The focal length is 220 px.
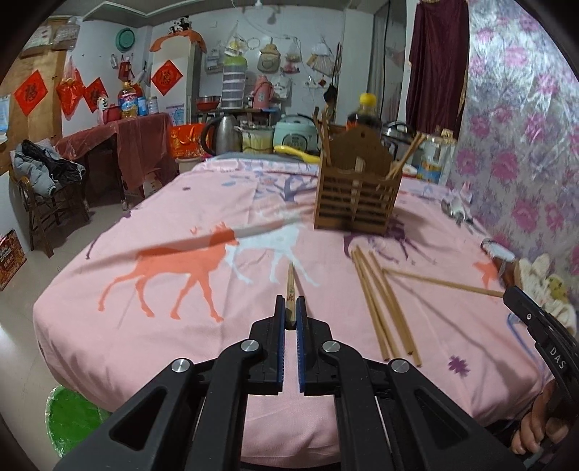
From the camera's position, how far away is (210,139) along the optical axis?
1004 millimetres

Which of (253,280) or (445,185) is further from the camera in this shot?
(445,185)

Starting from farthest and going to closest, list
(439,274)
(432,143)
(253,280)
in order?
(432,143), (439,274), (253,280)

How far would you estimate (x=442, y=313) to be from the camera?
0.804ft

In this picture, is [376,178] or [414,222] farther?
[414,222]

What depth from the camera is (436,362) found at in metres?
0.184

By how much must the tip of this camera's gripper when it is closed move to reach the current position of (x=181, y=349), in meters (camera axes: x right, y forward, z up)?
(-0.106, 0.051, -0.065)

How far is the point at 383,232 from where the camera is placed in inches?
15.94

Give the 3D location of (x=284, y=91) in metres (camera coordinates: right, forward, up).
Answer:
(-0.071, 1.993, 1.677)

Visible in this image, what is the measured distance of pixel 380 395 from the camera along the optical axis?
0.060 meters

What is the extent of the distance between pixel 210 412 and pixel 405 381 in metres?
0.060

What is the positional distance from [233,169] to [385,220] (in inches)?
19.88

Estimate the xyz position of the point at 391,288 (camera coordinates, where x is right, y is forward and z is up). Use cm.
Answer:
(14.0, 28.5, -5.8)

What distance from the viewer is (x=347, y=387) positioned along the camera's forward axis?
5.7 centimetres

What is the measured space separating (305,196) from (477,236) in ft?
1.646

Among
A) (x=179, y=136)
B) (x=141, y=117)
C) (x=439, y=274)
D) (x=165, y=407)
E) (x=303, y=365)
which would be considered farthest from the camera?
(x=179, y=136)

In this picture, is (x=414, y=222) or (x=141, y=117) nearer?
(x=414, y=222)

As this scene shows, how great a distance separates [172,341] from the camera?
18.7 centimetres

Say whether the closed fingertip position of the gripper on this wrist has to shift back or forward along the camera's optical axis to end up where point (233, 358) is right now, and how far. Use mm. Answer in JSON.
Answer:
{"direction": "back", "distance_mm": 60}

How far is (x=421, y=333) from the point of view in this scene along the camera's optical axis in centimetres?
22.0

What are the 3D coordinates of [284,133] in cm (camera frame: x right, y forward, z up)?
(-2.9, 93.9, 52.6)

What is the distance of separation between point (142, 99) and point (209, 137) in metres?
1.088

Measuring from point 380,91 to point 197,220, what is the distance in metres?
2.451

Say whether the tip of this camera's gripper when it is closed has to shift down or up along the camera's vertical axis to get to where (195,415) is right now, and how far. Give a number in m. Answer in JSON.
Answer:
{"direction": "down", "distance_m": 0.023}

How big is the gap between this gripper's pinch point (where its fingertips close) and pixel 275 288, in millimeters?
142

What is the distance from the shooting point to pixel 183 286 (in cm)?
25.3

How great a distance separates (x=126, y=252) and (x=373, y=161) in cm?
45.7
